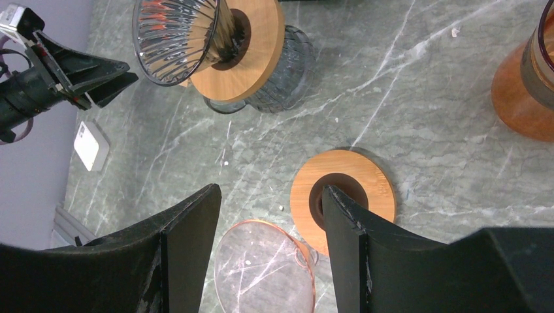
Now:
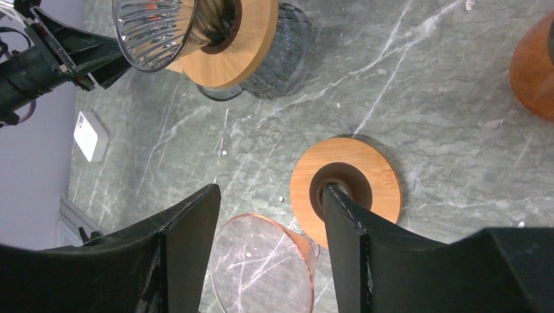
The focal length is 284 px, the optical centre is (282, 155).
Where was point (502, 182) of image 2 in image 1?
[487, 192]
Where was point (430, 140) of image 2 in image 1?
[422, 153]
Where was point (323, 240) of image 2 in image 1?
[321, 247]
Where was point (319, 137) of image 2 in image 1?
[318, 149]
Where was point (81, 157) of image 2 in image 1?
[80, 166]
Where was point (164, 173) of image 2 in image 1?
[165, 183]
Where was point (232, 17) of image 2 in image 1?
[241, 37]
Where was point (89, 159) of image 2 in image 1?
[89, 168]
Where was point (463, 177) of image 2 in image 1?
[452, 187]
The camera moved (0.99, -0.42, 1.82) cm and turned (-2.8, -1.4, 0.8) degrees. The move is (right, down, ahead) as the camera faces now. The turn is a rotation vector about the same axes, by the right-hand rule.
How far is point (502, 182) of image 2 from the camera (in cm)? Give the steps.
Same point in image 1: (487, 192)
Lens distortion: small
Corrected for the turn = (487, 192) rotated by (2.8, 1.4, -0.8) degrees = (497, 176)
Parallax in y = 176 − 182 = -6 px, too small to triangulate
Estimated depth ≈ 22.8 cm
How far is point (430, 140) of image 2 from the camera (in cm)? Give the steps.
Same point in image 1: (422, 153)
Lens distortion: small
Corrected for the turn = (422, 153) rotated by (2.8, 1.4, -0.8) degrees = (431, 137)
Parallax in y = 137 − 140 = -3 px, too small to triangulate
Estimated depth ≈ 25.7 cm
